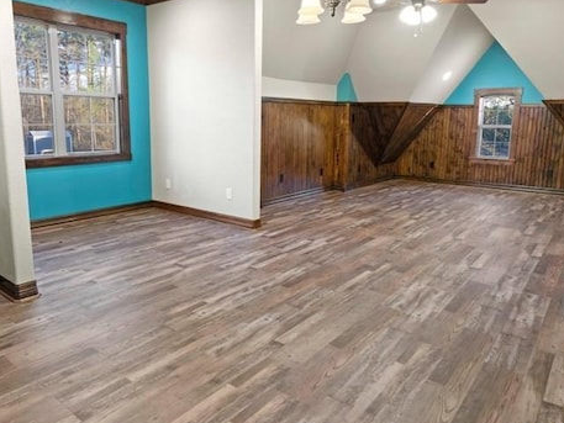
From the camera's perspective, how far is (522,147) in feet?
26.6

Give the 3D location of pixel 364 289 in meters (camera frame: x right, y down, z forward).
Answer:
(0.63, 0.59, 3.42)

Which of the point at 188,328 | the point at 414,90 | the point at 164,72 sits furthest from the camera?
the point at 414,90

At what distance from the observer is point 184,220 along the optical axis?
5.42 meters

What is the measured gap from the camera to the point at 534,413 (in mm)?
2067

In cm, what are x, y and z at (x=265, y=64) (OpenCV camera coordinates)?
(-23, -204, 592)

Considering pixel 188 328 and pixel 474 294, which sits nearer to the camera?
pixel 188 328

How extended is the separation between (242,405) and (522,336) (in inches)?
71.4

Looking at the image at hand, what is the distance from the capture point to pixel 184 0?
512 centimetres

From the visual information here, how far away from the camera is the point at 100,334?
259 cm

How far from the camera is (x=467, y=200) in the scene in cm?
720

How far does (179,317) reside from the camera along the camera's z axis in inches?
112

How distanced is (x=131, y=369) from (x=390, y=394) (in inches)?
51.5

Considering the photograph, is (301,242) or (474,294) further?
(301,242)

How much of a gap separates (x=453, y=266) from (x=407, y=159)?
19.0 feet

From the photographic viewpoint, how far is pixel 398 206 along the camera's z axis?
6609 millimetres

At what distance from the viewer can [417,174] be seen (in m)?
9.35

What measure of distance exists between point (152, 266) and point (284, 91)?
380 cm

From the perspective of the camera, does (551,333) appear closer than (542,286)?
Yes

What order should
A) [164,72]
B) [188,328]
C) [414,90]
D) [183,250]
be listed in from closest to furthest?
[188,328], [183,250], [164,72], [414,90]

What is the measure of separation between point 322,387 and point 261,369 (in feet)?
1.10

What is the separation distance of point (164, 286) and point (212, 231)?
164 cm

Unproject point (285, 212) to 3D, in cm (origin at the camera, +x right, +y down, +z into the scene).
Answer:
(4, 1, 605)
